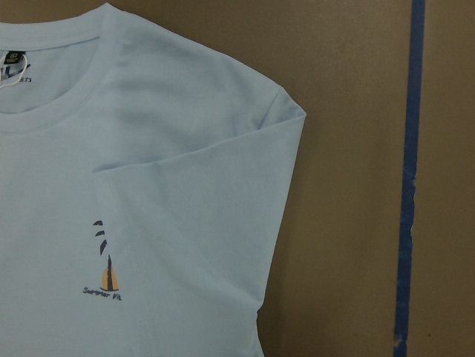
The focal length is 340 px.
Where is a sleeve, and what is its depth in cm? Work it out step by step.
Pixel: (202, 211)
Endpoints: (126, 165), (285, 202)
Apparent span = sqrt((285 - 126)**2 + (202 - 165)**2) = 163 px
True span ~ 13.6 cm
Distance from the camera = focal length * true span / apparent span = 340 * 13.6 / 163 = 28.4 cm
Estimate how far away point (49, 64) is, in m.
0.298
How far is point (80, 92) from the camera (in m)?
0.295
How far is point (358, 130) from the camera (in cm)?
27.0
